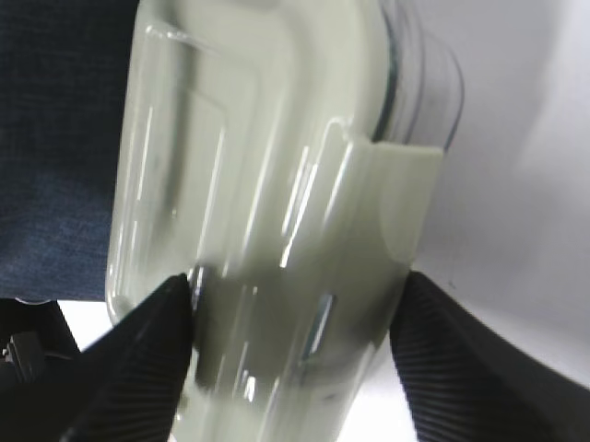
- Can you tell how far the spot at pixel (x=209, y=332) is from the camera? Tell me briefly.
- About 11.3 cm from the camera.
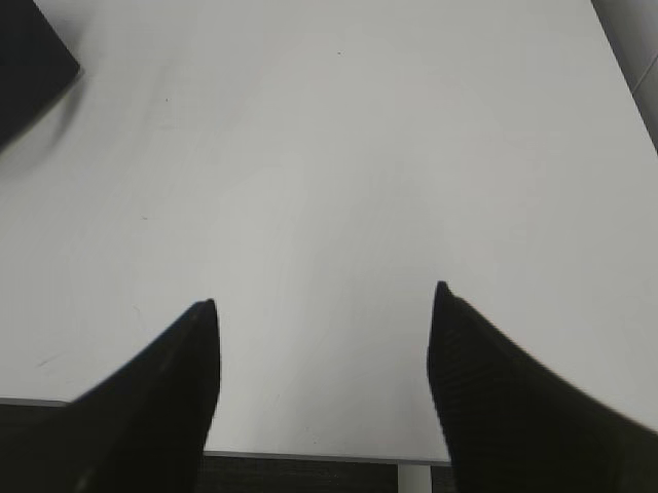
- Can you tell how far the spot at pixel (x=318, y=17) is from the camera? Tell me briefly.
- About 55.5 cm from the camera.
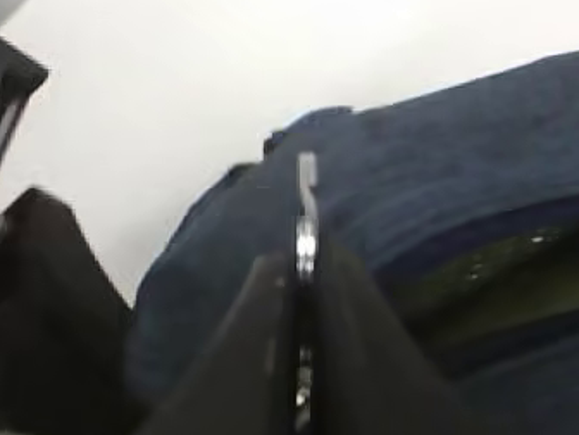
- Can you tell how far the spot at pixel (x=176, y=164) is from the camera? Tell me briefly.
- About 42.2 cm from the camera.
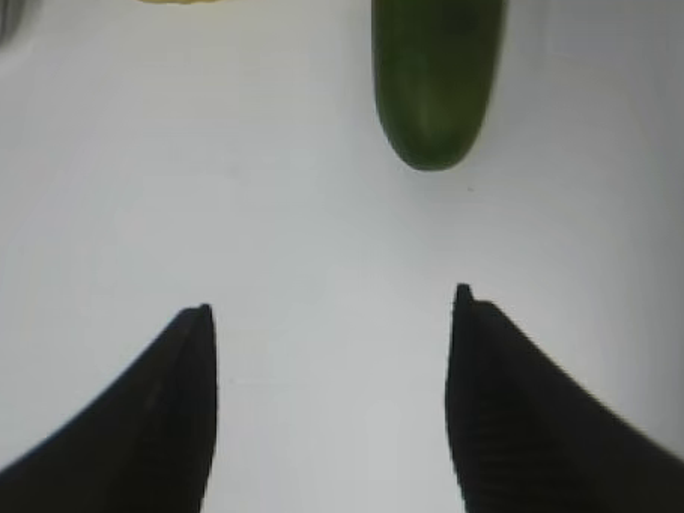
- Can you tell how far the spot at pixel (x=3, y=393) is from the camera? Tell me briefly.
- About 32.2 cm from the camera.
